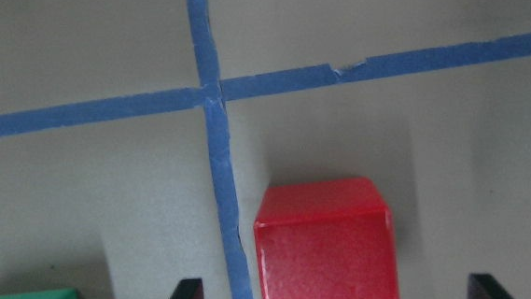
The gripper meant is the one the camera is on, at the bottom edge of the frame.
> The red block at pixel <324, 236> is the target. How far do I shift sideways and vertically to align, in centimeters? No need to be exact. Don't use digits.
Zero centimetres to the left and two centimetres up.
